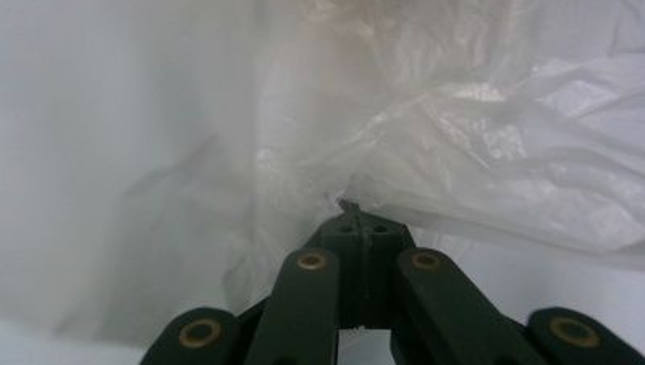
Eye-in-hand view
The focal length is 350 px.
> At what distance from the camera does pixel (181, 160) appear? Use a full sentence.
Pixel (181, 160) is at a depth of 137 millimeters.
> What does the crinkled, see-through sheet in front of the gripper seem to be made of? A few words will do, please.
Thin, clear plastic
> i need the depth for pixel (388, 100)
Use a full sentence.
From the viewpoint of this photo, pixel (388, 100) is 130 millimeters away.
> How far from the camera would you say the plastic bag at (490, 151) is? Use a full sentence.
The depth of the plastic bag at (490, 151) is 131 millimeters.
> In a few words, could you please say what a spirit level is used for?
Checking that a surface is level
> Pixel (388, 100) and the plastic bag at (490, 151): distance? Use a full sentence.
The estimated distance from the plastic bag at (490, 151) to pixel (388, 100) is 42 millimeters.
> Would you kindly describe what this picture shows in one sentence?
A black gripper with brass-coloured rings at its joints reaches towards a crumpled, translucent plastic sheet or bag on a pale surface.
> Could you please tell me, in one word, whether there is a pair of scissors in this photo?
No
